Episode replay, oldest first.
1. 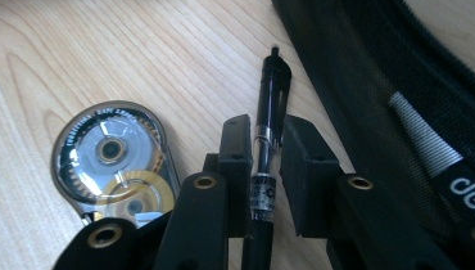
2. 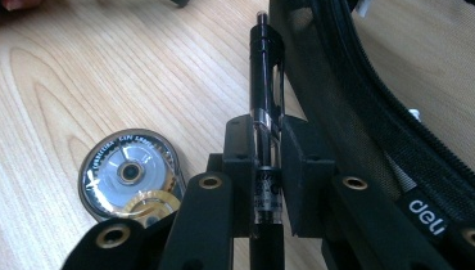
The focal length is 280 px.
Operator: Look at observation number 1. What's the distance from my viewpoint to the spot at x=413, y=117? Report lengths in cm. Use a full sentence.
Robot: The spot at x=413, y=117 appears at a camera distance of 7.4 centimetres.
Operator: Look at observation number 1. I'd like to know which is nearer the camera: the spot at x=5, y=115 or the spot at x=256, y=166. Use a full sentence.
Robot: Between the spot at x=5, y=115 and the spot at x=256, y=166, the one more in the foreground is the spot at x=256, y=166.
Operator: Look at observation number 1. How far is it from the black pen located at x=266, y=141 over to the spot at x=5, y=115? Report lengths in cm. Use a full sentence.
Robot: The straight-line distance between the black pen located at x=266, y=141 and the spot at x=5, y=115 is 13.3 centimetres.
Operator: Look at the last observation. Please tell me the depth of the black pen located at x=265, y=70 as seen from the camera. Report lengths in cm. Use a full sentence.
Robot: Measured from the camera, the black pen located at x=265, y=70 is 12.9 centimetres away.
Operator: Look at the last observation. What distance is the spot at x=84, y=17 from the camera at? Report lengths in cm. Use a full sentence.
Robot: The spot at x=84, y=17 has a depth from the camera of 20.7 centimetres.
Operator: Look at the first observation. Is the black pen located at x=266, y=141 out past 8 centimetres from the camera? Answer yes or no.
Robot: yes
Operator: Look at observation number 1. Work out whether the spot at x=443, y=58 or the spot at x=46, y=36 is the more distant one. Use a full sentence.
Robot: Given the spot at x=443, y=58 and the spot at x=46, y=36, the farther one from the lens is the spot at x=46, y=36.
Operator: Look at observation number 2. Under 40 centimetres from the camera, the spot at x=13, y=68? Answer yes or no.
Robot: yes
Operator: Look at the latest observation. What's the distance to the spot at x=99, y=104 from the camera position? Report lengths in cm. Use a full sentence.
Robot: Relative to the camera, the spot at x=99, y=104 sits at a depth of 17.1 centimetres.
